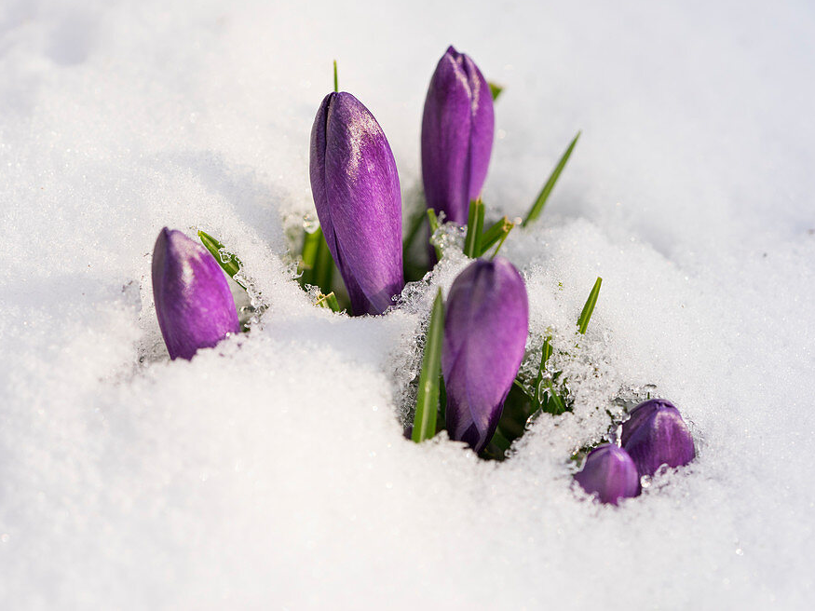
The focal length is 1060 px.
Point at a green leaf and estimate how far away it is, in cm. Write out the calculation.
Pixel: (429, 375)
Edge pixels: (419, 441), (440, 287)
Apparent size = √((440 - 419)² + (441 - 287)²) = 155 px
Actual size ≈ 2.7 cm
Distance from the camera = focal length · actual size / apparent size = 1060 · 2.7 / 155 = 18.5 cm
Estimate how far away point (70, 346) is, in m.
0.192
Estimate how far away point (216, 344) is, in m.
0.188
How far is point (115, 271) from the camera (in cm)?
20.8
